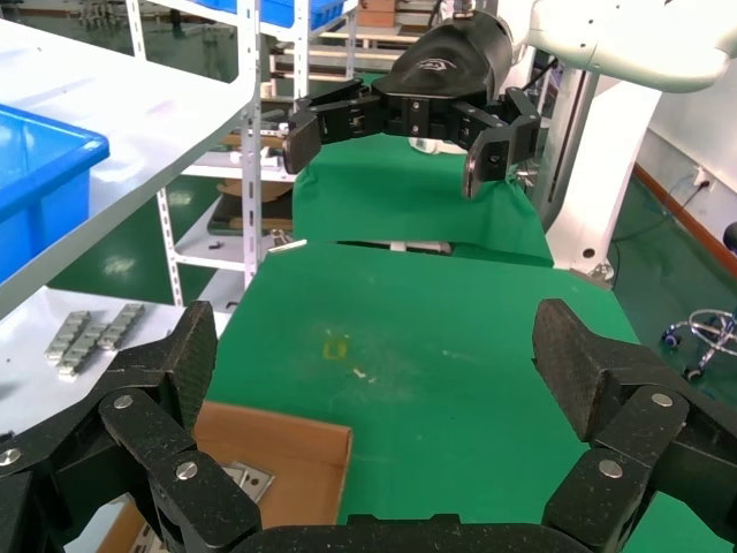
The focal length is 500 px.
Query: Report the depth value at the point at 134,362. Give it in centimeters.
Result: Somewhere near 11.9 centimeters.
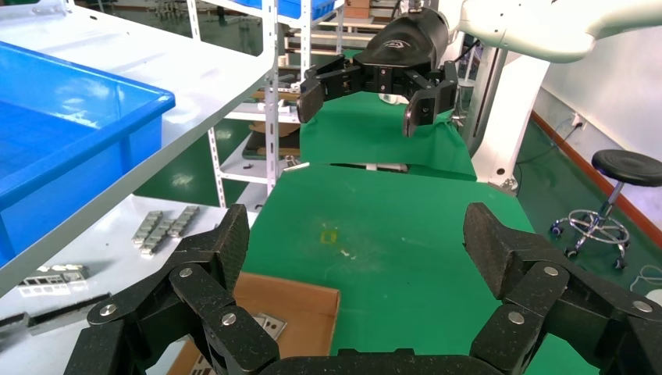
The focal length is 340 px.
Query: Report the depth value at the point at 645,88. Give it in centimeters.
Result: Somewhere near 231.9 centimeters.
